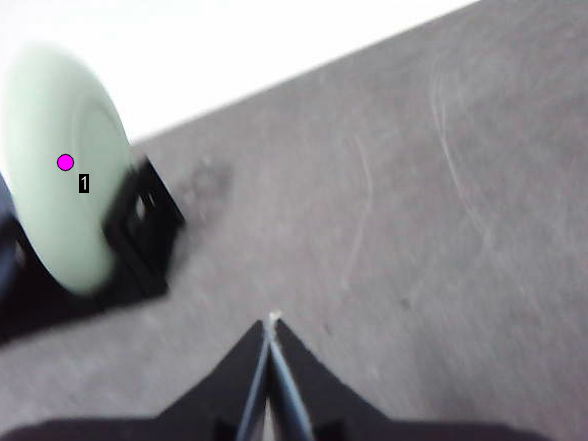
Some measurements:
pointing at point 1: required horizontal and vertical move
14.4cm to the left; 0.8cm up
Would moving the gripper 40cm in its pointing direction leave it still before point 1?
No
